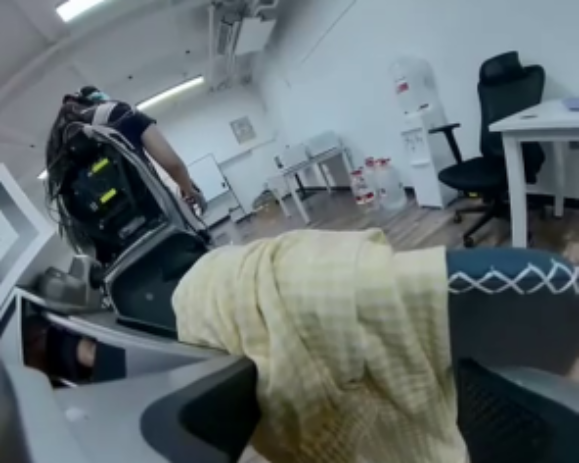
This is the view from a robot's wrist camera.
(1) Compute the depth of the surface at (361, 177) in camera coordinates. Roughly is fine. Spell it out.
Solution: two hundred eighteen centimetres
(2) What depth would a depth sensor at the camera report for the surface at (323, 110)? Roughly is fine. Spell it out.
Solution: three hundred three centimetres
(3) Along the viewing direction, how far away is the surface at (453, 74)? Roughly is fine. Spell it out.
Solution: one hundred twenty-one centimetres
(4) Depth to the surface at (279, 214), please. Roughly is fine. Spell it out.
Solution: four hundred seven centimetres
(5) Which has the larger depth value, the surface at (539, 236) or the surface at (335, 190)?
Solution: the surface at (335, 190)
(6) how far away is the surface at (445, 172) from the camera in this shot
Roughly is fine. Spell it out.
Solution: one hundred sixteen centimetres
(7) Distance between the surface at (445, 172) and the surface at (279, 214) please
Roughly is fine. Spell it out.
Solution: three hundred twelve centimetres
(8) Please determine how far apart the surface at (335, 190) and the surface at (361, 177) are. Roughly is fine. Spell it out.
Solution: one hundred sixty-five centimetres
